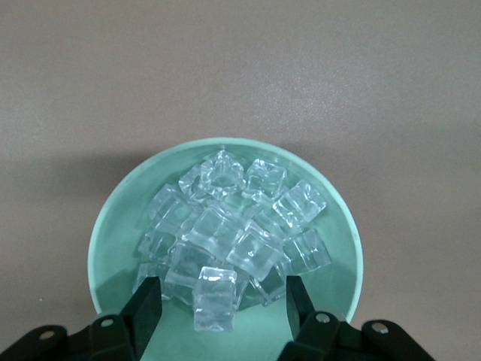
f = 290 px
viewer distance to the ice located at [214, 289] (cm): 16.4
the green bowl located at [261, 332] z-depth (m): 0.168
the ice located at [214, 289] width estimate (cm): 2.3
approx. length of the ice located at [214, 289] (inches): 1.4
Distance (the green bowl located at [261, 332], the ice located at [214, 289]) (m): 0.038
